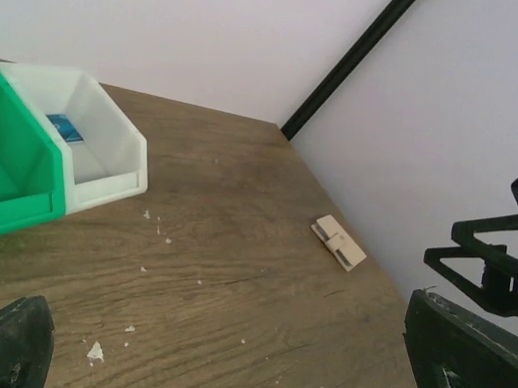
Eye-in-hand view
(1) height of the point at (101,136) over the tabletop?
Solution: about 3.1 centimetres
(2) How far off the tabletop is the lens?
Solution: about 35.0 centimetres
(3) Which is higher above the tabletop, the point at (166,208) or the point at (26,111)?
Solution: the point at (26,111)
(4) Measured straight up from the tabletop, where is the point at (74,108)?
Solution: about 2.3 centimetres
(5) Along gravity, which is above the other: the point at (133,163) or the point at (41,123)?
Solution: the point at (41,123)
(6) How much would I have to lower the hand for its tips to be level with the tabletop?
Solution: about 27.9 centimetres
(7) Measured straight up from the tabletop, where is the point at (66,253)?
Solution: about 0.0 centimetres
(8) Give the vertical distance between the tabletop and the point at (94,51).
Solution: about 5.1 centimetres
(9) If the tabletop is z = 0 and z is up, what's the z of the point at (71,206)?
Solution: about 3.3 centimetres
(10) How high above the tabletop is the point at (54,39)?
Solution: about 5.2 centimetres
